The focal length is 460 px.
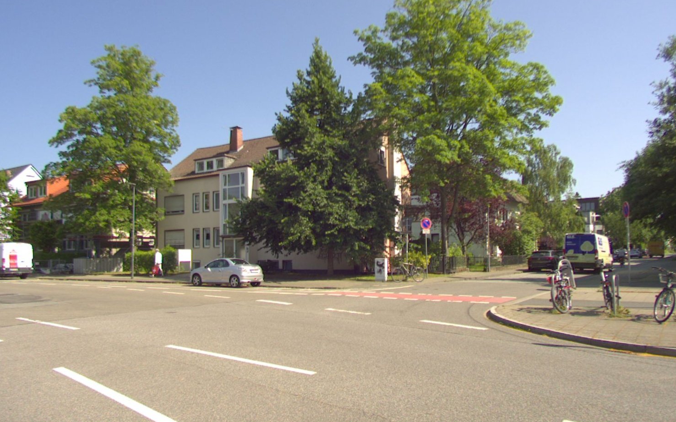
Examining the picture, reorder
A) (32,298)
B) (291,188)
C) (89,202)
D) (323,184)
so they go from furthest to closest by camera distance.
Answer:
(89,202) → (323,184) → (291,188) → (32,298)

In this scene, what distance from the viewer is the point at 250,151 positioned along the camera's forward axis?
3901cm

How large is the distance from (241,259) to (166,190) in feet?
26.1

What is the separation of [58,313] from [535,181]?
50915 mm

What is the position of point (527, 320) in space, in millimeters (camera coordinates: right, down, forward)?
(3900, 2203, 9468)

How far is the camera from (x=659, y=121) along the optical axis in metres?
22.5

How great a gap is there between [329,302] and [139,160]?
23.7 m

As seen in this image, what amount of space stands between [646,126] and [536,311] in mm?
16552

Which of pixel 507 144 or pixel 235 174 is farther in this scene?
pixel 235 174

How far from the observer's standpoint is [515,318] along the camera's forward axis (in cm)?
980

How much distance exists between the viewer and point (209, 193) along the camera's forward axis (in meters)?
36.1

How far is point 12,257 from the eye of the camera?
30695 mm

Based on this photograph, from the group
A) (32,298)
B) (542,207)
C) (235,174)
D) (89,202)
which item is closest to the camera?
(32,298)

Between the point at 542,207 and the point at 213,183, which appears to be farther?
the point at 542,207

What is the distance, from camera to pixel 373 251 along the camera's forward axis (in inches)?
990

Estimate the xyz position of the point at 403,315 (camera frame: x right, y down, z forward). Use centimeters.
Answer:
(159, 244, 1098)

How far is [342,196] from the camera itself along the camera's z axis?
2382 centimetres

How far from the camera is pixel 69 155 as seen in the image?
37.8 meters

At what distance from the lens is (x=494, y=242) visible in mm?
39832

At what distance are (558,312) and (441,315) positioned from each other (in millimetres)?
2625

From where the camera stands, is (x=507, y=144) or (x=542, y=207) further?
(x=542, y=207)

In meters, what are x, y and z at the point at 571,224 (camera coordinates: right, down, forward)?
(25.80, 1.48, 51.53)

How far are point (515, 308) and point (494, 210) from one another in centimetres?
2226
